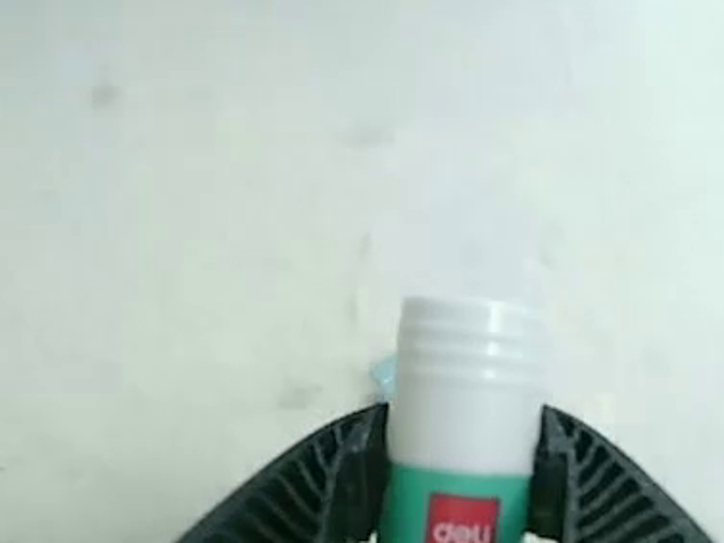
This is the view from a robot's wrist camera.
Find the distance between the spot at pixel 542,265 and the glue stick located at 463,472. (in centimeters)
20.2

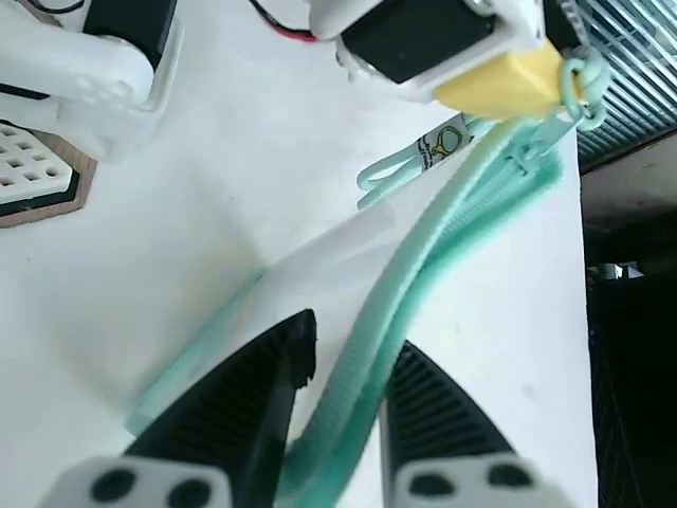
Find the distance between the spot at pixel 251,102 and the spot at pixel 16,242. (in centimeters)
15.4

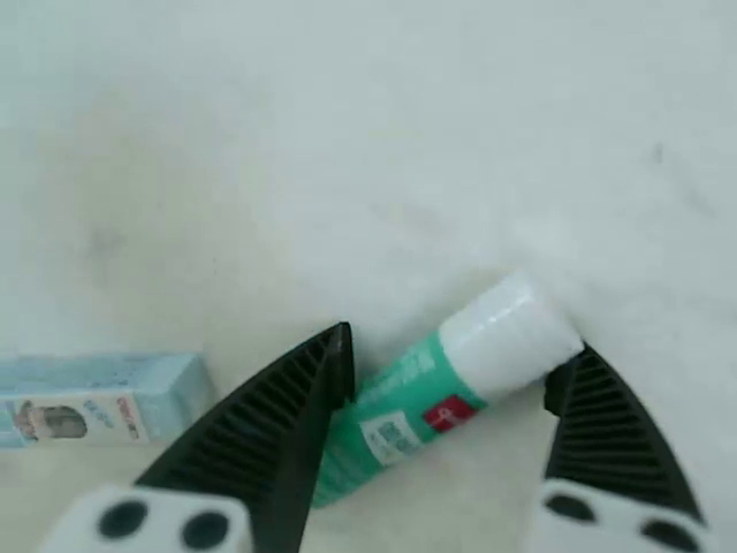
Find the distance between the glue stick located at 443,403 and the small blue box located at 99,396. (in centimeters)
8.4

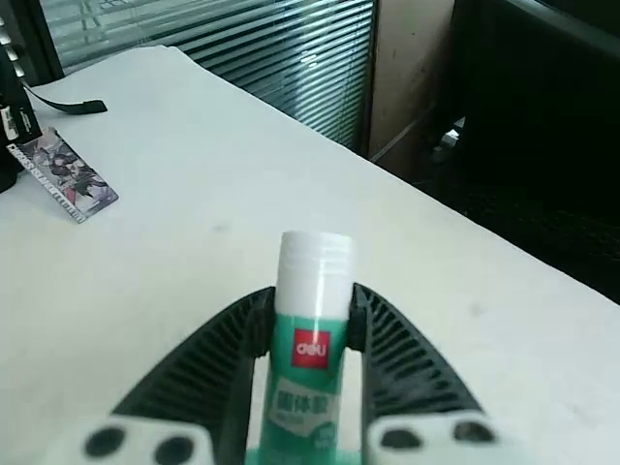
Find the distance between the glue stick located at 307,372 and the card located at 64,175. (in centimeters)
39.3

